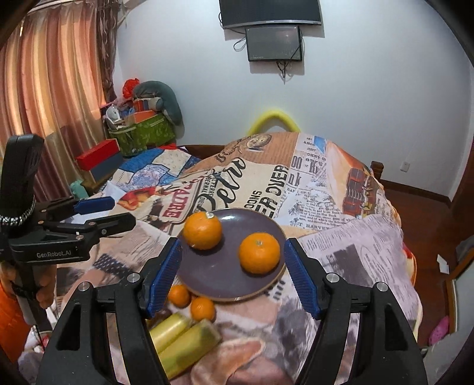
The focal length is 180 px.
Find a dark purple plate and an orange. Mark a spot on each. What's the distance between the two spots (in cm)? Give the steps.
Dark purple plate: at (214, 274), depth ~ 26.9 cm
Orange: at (259, 251), depth ~ 24.8 cm
Difference in the image plane ~ 7.9 cm
Depth difference = 26.9 - 24.8 = 2.1 cm
Total distance = sqrt(difference in the image plane**2 + depth difference**2) = sqrt(7.9**2 + 2.1**2) = 8.2 cm
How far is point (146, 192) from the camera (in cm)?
47.6
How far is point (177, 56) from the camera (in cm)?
124.5
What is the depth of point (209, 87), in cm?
136.2
